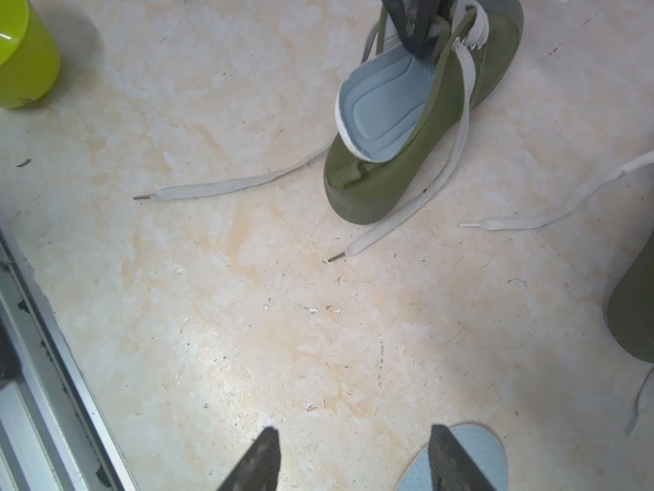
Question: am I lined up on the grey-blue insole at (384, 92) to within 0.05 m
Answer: no

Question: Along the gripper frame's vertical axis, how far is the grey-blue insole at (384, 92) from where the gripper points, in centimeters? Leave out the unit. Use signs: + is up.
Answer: 10.3

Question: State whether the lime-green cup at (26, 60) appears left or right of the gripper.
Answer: left

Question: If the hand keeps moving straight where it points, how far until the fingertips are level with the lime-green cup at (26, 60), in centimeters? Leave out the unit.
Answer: 25.5

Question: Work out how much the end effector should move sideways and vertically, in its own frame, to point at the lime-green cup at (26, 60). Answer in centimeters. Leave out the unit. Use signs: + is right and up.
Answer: (-31.2, 13.1)

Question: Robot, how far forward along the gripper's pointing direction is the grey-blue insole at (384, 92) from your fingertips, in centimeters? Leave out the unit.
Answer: 20.2

